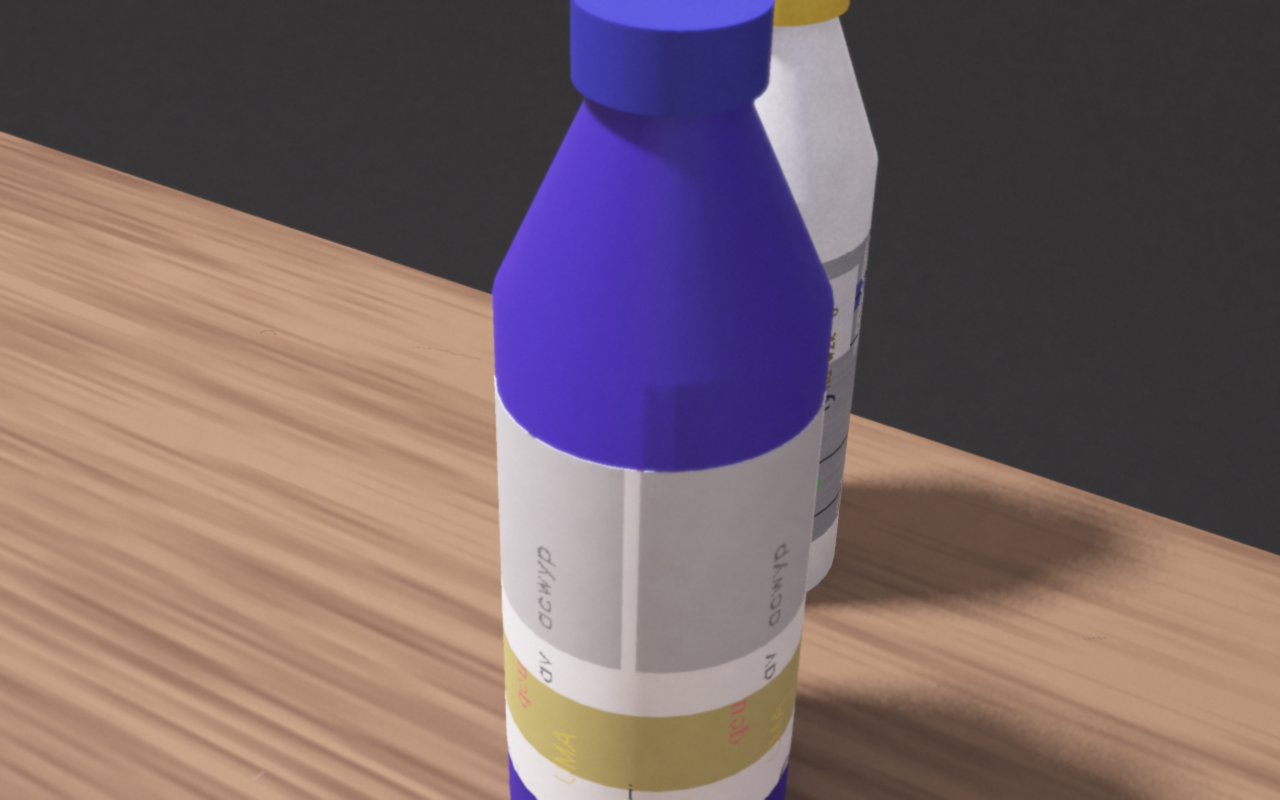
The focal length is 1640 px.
Which of the bottle @ (x=659, y=422) and pixel (x=1013, y=400) is at the greater distance from the camera? Answer: pixel (x=1013, y=400)
Please verify whether the lens is less than 500 cm from pixel (x=178, y=119). Answer: Yes.
Verify: pixel (x=809, y=399) has smaller depth from the camera than pixel (x=1194, y=476). Answer: Yes.
